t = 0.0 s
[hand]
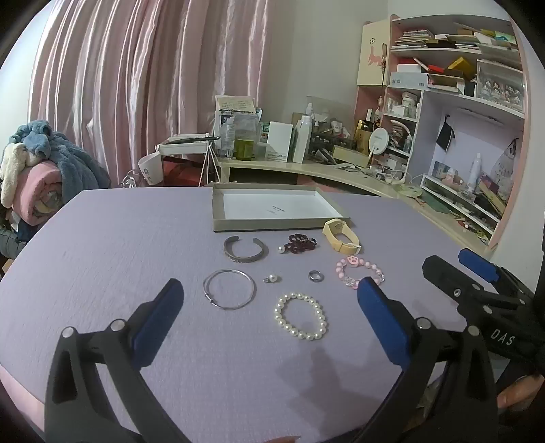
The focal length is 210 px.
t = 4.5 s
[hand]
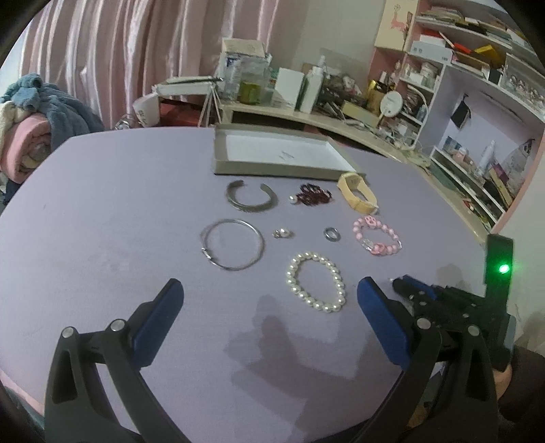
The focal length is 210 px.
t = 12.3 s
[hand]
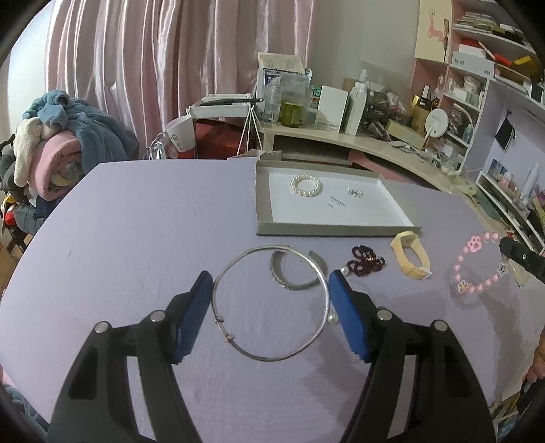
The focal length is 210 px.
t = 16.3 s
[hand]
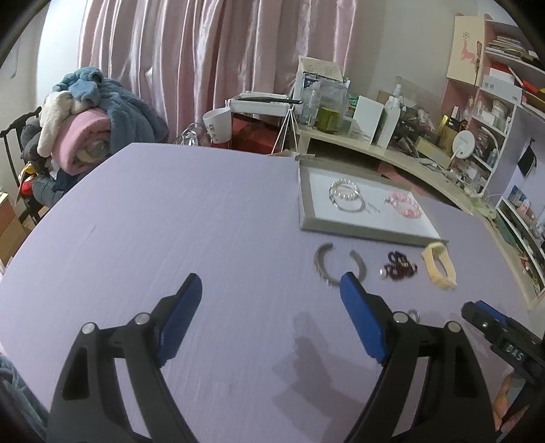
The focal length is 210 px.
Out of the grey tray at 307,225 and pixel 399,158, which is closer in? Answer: the grey tray at 307,225
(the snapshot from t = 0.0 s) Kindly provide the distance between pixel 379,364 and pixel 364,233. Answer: 31.7 centimeters
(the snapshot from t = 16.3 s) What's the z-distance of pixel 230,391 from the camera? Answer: 13.4 centimeters
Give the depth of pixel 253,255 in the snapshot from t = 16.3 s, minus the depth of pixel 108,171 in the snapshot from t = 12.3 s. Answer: -15.2 centimeters
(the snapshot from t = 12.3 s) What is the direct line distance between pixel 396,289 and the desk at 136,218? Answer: 41.6 centimeters
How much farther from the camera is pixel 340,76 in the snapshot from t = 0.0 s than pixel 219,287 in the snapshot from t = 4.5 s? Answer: 93.1 centimeters
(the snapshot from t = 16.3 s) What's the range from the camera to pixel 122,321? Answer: 15.7 centimeters
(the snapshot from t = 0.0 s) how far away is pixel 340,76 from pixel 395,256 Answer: 131.3 centimeters
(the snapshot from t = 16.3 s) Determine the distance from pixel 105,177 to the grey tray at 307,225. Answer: 41.8 centimeters
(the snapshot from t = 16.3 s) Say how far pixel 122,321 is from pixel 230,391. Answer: 12.8 centimeters
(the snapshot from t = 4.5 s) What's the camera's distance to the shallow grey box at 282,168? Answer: 34.0 centimeters
